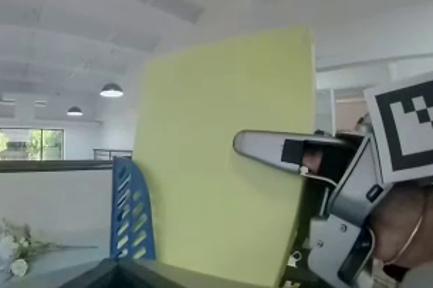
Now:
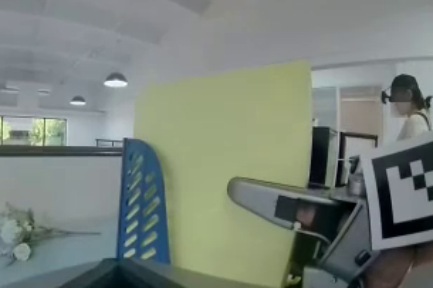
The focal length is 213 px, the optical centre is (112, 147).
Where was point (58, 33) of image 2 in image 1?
[54, 45]
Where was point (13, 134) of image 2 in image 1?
[11, 145]
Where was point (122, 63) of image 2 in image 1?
[117, 73]
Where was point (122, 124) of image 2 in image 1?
[119, 134]
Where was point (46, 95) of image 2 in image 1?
[42, 106]
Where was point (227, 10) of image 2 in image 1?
[219, 18]
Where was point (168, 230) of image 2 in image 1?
[158, 246]
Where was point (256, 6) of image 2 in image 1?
[247, 13]
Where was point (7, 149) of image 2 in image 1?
[3, 165]
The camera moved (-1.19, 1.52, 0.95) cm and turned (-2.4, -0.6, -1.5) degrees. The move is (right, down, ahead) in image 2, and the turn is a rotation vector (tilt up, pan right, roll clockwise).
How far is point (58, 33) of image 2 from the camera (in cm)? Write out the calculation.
Match in image 1: (54, 45)
Lens distortion: too large to triangulate
Estimated depth: about 430.6 cm
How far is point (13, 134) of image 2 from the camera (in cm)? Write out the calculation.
Match in image 1: (11, 145)
Lens distortion: too large to triangulate
Estimated depth: about 567.0 cm
